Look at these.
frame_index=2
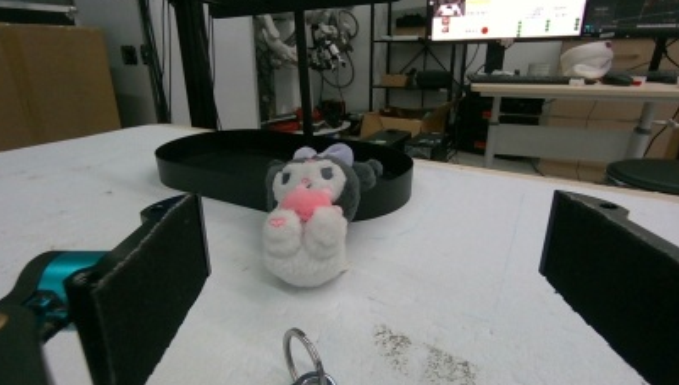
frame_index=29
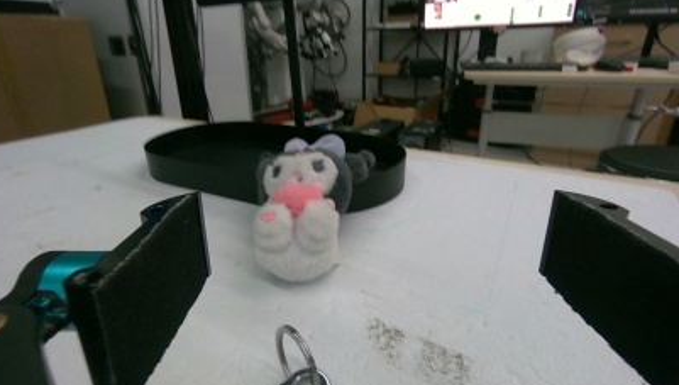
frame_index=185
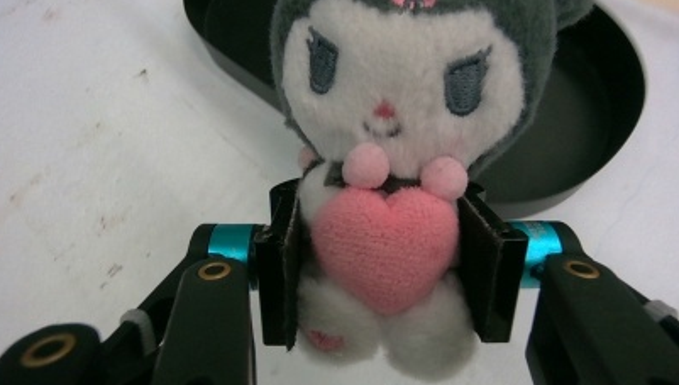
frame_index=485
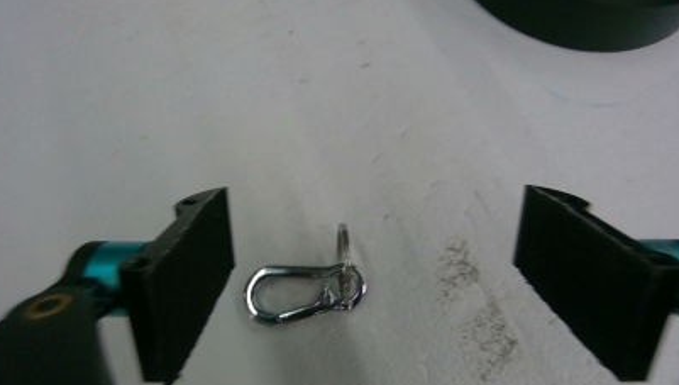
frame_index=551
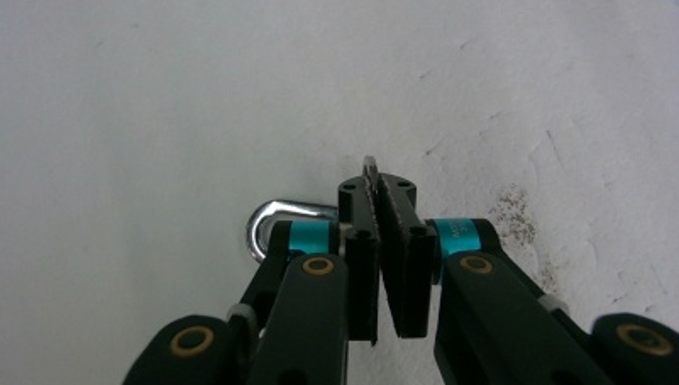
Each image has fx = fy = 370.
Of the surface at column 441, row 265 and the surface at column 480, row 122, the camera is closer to the surface at column 441, row 265.
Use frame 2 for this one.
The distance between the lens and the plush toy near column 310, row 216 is 207 mm.
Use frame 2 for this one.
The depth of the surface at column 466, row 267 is 241 mm.
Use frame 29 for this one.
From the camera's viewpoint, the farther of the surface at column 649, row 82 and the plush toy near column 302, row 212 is the surface at column 649, row 82.
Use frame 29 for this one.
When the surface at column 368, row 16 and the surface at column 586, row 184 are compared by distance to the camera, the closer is the surface at column 586, row 184.
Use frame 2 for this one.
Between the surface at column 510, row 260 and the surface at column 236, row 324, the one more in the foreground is the surface at column 236, row 324.
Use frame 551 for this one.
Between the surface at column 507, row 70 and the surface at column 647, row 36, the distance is 54 mm.
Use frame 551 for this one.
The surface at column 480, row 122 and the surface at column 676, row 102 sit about 71 mm from each other.
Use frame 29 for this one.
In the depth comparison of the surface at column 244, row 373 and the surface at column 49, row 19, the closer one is the surface at column 244, row 373.
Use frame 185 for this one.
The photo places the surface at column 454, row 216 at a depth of 82 mm.
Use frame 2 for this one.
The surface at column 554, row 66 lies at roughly 1813 mm from the camera.
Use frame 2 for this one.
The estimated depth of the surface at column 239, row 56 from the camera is 2470 mm.
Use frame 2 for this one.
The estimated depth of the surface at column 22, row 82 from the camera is 1571 mm.
